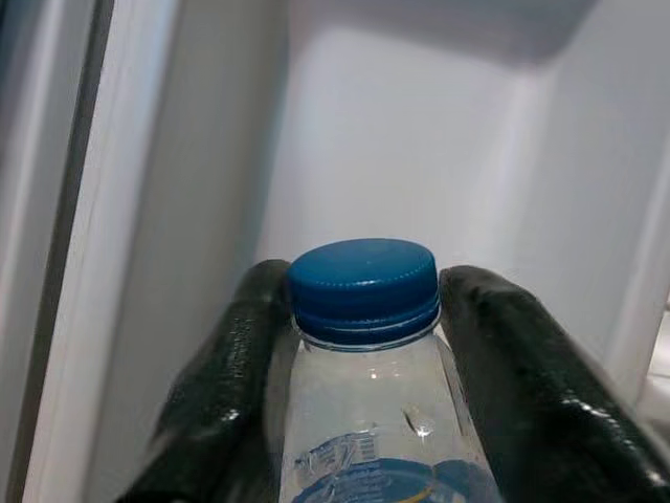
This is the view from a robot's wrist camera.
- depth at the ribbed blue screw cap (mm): 74
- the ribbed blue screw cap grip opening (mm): 28
